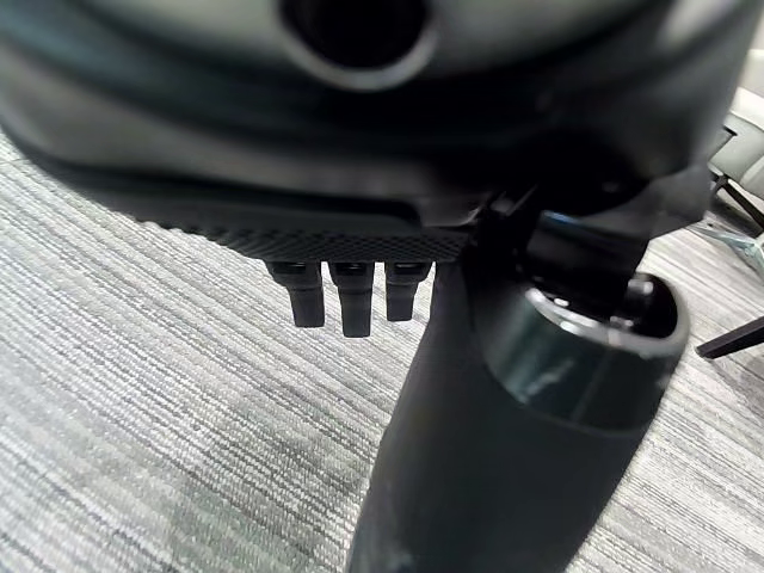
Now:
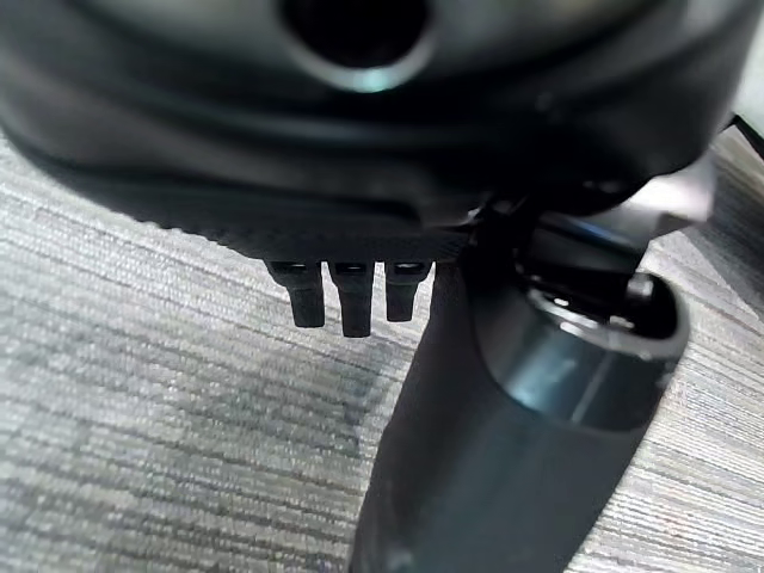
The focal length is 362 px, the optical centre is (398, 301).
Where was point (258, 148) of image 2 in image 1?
on the gripper
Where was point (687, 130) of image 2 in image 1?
on the gripper
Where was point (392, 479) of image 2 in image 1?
on the gripper
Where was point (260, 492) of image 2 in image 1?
out of view
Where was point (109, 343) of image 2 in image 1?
out of view
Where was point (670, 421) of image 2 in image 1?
out of view
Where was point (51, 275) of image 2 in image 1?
out of view
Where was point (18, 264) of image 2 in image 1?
out of view
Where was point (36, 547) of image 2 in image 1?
out of view
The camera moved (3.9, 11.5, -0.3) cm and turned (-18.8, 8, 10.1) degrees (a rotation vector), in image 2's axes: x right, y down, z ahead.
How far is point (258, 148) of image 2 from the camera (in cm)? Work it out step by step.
Match in image 1: it moves with the camera, so can't triangulate
Depth by eye ≈ 5.1 cm
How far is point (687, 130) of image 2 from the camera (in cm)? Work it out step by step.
Match in image 1: it moves with the camera, so can't triangulate
Depth by eye ≈ 5.1 cm
